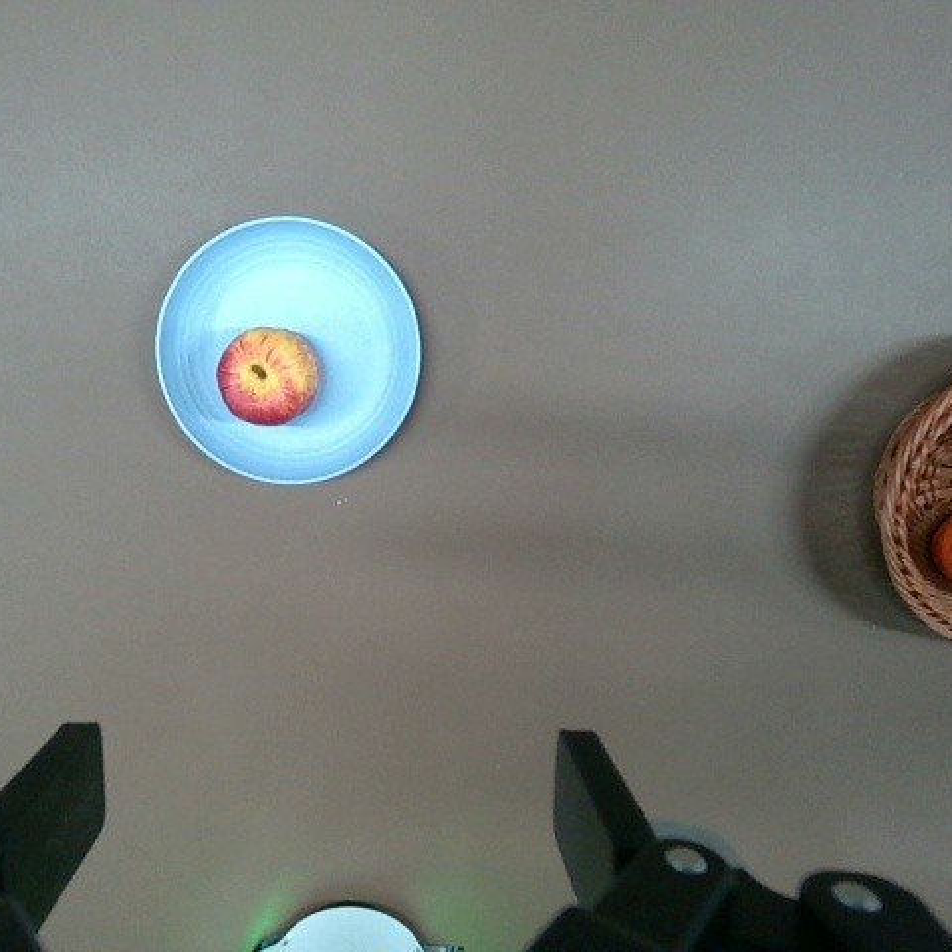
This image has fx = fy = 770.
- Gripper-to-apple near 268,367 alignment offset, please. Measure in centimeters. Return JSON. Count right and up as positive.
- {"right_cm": -6.8, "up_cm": 11.1}
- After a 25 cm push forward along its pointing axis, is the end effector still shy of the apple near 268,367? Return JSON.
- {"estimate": true}
